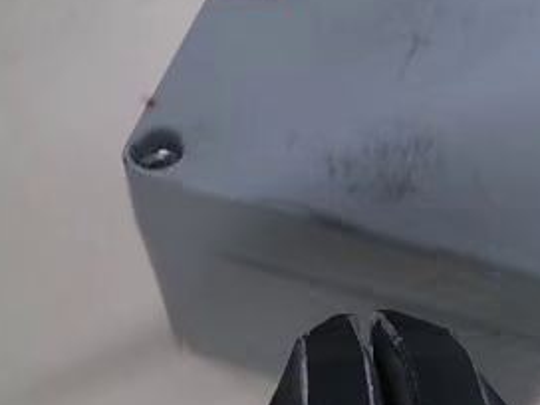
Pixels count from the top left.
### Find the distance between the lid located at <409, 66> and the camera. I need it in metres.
0.120 m

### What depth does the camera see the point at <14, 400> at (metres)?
0.145 m

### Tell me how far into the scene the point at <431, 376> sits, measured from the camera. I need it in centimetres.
7.9 cm

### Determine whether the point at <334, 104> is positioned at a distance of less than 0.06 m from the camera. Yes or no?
no

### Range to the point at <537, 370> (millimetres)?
111 mm

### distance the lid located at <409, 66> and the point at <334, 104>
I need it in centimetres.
1.4 cm

